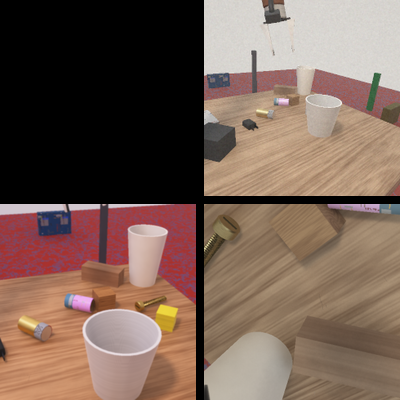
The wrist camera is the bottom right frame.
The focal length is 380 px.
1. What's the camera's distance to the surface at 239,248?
The surface at 239,248 has a depth from the camera of 30.2cm.
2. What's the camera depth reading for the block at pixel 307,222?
From the lens, the block at pixel 307,222 is about 24.2cm away.
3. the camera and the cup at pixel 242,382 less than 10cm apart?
no
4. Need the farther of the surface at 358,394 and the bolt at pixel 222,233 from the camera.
Of the surface at 358,394 and the bolt at pixel 222,233, the more distant from the viewpoint is the surface at 358,394.
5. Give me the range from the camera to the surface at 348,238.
The estimated depth of the surface at 348,238 from the camera is 27.4cm.
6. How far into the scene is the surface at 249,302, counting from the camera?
The range from the camera to the surface at 249,302 is 32.2cm.
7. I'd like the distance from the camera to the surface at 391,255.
From the lens, the surface at 391,255 is about 27.0cm away.
